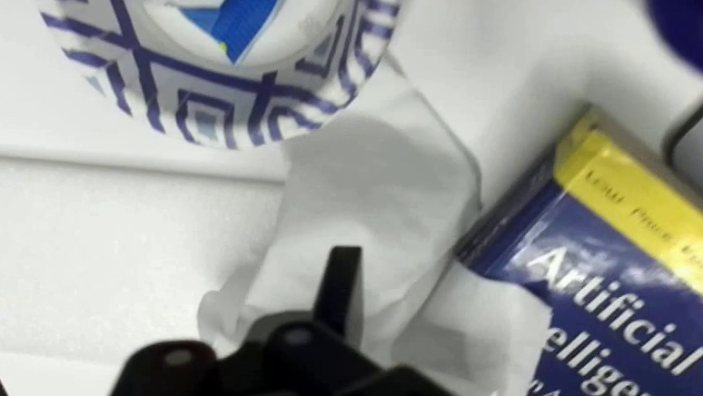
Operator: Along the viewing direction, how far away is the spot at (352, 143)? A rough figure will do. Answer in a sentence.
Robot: The spot at (352, 143) has a depth from the camera of 30 centimeters.
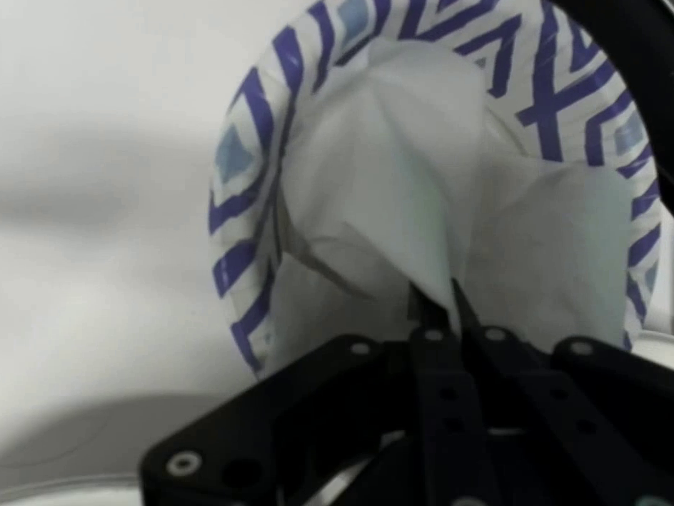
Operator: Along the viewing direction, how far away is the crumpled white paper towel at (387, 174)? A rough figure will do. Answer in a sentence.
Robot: The crumpled white paper towel at (387, 174) has a depth from the camera of 16 centimeters.
